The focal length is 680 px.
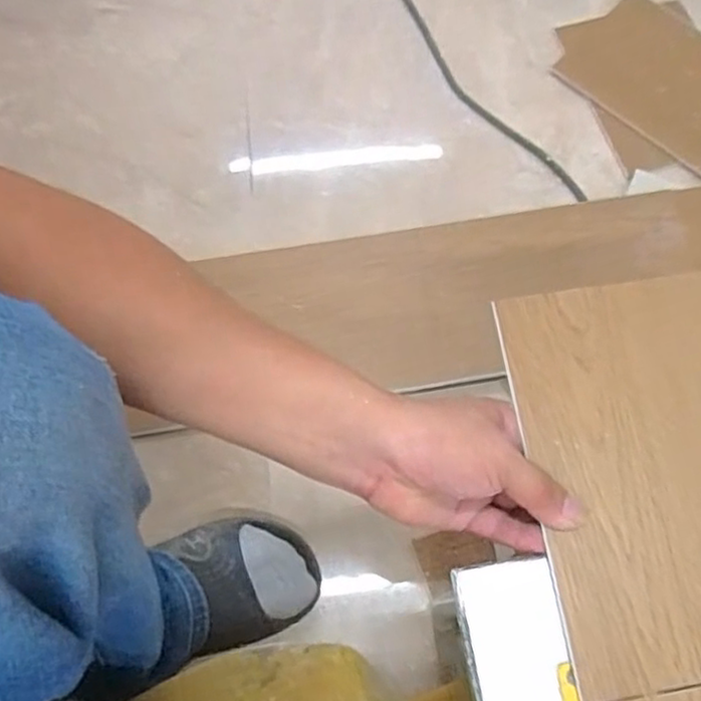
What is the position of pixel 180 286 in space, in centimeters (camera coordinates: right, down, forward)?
(-9.0, -3.3, 37.5)

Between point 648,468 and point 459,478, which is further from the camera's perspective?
point 648,468

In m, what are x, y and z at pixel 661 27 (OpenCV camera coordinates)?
(0.414, -0.428, 0.911)

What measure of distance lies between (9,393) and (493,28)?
0.886 meters

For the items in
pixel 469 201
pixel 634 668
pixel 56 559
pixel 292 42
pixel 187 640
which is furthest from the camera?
pixel 292 42

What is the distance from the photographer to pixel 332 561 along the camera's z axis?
0.658 metres

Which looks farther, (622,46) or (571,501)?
(622,46)

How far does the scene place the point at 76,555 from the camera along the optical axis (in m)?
0.243

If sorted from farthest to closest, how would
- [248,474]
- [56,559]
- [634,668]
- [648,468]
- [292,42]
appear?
[292,42] → [248,474] → [648,468] → [634,668] → [56,559]

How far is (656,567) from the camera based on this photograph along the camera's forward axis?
36.2cm

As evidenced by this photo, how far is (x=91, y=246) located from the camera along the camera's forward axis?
1.198ft

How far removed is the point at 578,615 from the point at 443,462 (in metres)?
0.116

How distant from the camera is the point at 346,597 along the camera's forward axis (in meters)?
0.640

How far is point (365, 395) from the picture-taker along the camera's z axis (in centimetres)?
36.2

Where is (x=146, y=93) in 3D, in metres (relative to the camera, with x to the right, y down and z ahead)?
(-0.248, -0.313, 0.883)

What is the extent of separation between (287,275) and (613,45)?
21.09 inches

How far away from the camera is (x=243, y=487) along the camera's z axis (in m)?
0.688

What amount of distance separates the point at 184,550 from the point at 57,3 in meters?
0.751

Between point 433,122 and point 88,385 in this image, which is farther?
point 433,122

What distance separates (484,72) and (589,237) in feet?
0.946

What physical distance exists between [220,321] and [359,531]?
0.364 m

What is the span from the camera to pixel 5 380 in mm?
215

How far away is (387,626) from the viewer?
2.054 ft
